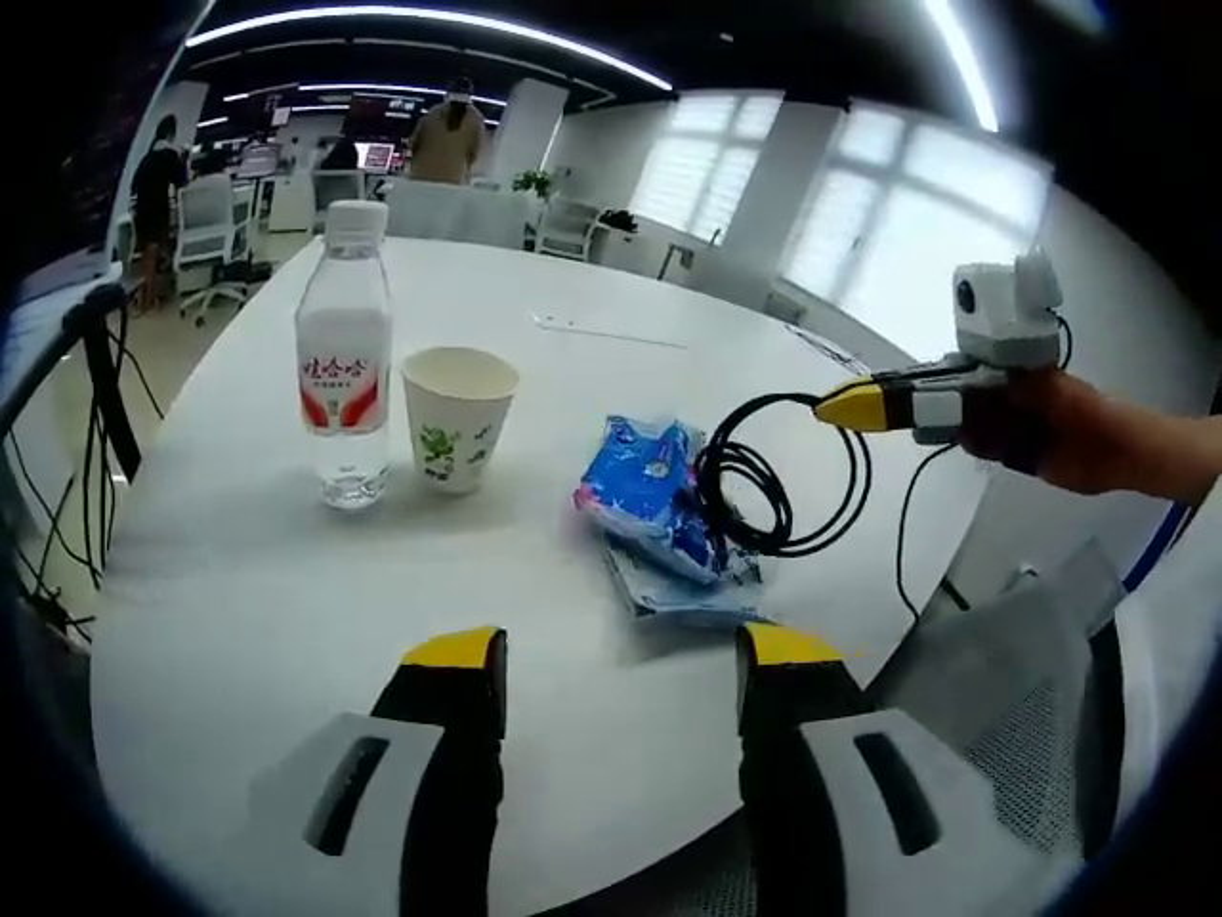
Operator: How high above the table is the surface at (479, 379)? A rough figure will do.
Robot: 6cm
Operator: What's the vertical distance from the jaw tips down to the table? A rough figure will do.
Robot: 9cm
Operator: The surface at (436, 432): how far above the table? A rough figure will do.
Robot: 5cm
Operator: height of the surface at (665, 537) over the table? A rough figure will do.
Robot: 4cm
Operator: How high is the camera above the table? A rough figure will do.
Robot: 20cm
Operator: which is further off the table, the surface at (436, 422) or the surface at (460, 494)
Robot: The surface at (436, 422)
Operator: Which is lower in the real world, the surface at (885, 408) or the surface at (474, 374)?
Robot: The surface at (474, 374)
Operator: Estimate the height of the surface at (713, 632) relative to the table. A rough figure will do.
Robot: 0cm
